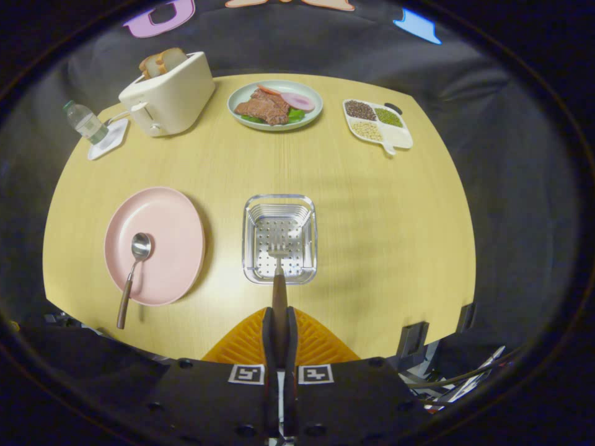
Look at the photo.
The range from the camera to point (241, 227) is 309 millimetres.
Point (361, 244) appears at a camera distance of 317 millimetres.
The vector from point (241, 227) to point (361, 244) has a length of 195 millimetres.
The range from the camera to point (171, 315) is 252 millimetres.
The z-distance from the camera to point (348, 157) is 361 millimetres.
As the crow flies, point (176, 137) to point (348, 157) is 360 millimetres.
